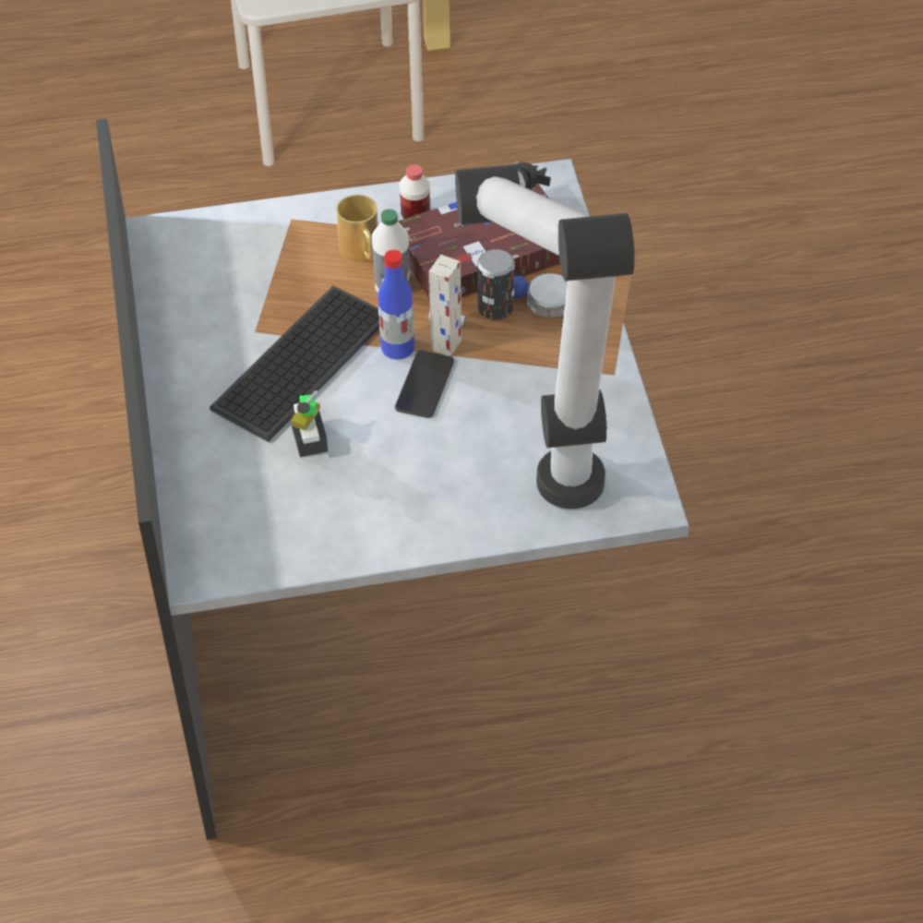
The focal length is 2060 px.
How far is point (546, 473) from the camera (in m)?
3.473
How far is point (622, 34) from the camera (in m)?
5.420
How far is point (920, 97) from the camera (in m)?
5.249
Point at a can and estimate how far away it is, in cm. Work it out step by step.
Pixel: (496, 284)
Endpoints: (495, 249), (495, 319)
Size in the image = 319 - 249 = 70 px
Actual size ≈ 13.1 cm
Depth = focal length × actual size / size in the image = 2060 × 13.1 / 70 = 385.5 cm
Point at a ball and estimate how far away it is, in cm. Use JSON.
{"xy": [520, 286], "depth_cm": 375.3}
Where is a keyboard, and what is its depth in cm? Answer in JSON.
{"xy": [298, 363], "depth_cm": 366.3}
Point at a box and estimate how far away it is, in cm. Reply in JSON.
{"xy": [445, 305], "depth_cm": 359.2}
